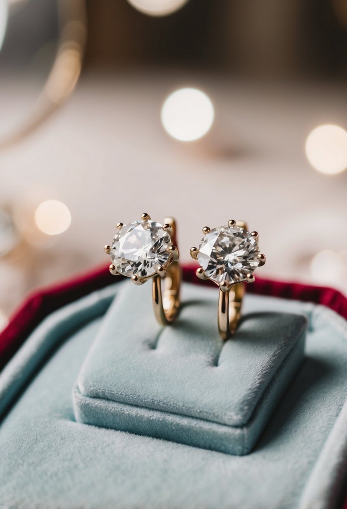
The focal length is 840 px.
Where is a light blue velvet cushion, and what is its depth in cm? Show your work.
Location: (187, 372)
Edge pixels: (79, 376), (297, 368)
Size in pixels = sqrt((297 - 79)^2 + (376 - 368)^2) = 218 px
True size: about 3.1 cm
Depth = focal length * true size / size in pixels = 840 * 3.1 / 218 = 11.9 cm
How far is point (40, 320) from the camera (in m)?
0.142
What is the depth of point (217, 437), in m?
0.113
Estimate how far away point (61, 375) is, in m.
0.131
